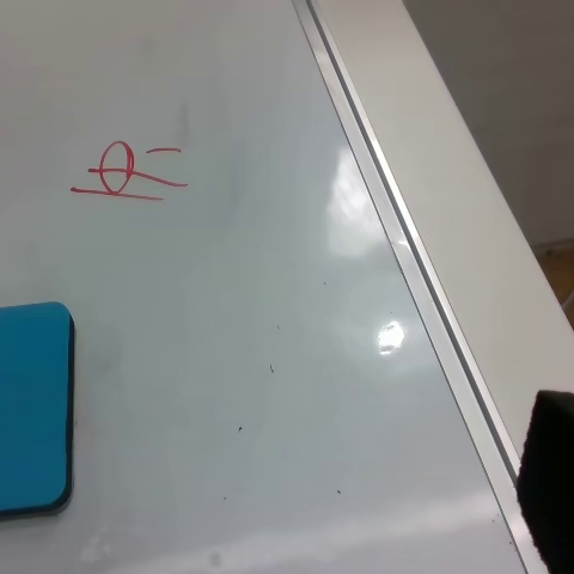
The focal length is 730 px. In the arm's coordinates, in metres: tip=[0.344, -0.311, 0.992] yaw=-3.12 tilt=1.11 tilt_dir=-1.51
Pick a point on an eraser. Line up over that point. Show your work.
Eraser: pixel (19, 408)
Spot straight below the gripper: below the image
Error right in the image ≈ -0.108 m
Error up in the image ≈ 0.142 m
Image right, in the arm's axes = (cos(yaw), sin(yaw)) = (cos(-3.12), sin(-3.12)) = (-1.000, -0.022)
Image up, in the arm's axes = (-sin(yaw), cos(yaw)) = (0.022, -1.000)
Move = error right * image right + error up * image up = -0.108 * (-1.000, -0.022) + 0.142 * (0.022, -1.000) = (0.111, -0.140) m
Goal = tip + move = (0.344, -0.311) + (0.111, -0.140) = (0.455, -0.451) m
Length of the move = sqrt(0.111^2 + (-0.140)^2) = 0.179 m
Already lined up (within 0.02 m)? 0.179 >= 0.02, so no
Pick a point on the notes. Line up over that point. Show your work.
Notes: pixel (127, 171)
Spot straight below the gripper: below the image
Error right in the image ≈ -0.062 m
Error up in the image ≈ 0.321 m
Image right, in the arm's axes = (cos(yaw), sin(yaw)) = (cos(-3.12), sin(-3.12)) = (-1.000, -0.022)
Image up, in the arm's axes = (-sin(yaw), cos(yaw)) = (0.022, -1.000)
Move = error right * image right + error up * image up = -0.062 * (-1.000, -0.022) + 0.321 * (0.022, -1.000) = (0.069, -0.320) m
Goal = tip + move = (0.344, -0.311) + (0.069, -0.320) = (0.413, -0.631) m
Length of the move = sqrt(0.069^2 + (-0.320)^2) = 0.327 m
Already lined up (within 0.02 m)? 0.327 >= 0.02, so no
